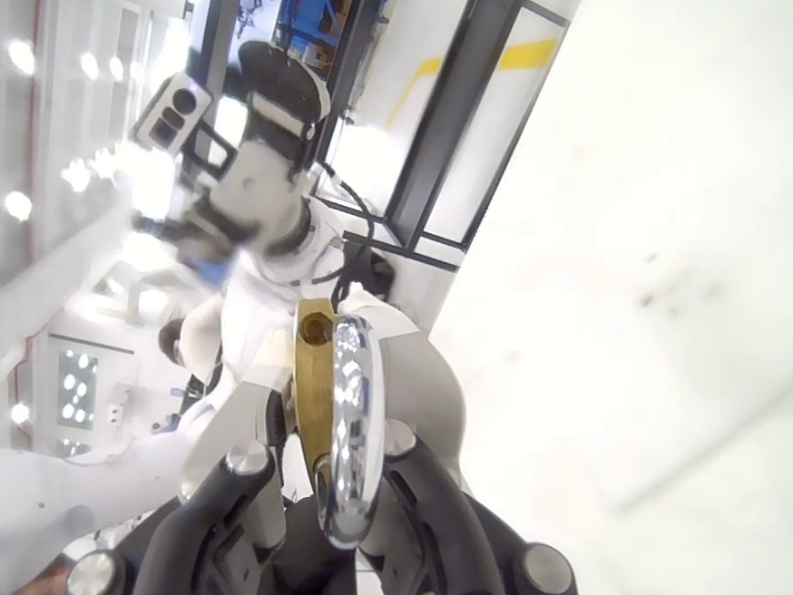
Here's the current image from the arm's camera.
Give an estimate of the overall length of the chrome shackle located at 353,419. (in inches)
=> about 1.8in
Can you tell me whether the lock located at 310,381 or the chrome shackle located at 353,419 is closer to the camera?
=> the chrome shackle
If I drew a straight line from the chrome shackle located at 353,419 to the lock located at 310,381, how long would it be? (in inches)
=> about 0.9in
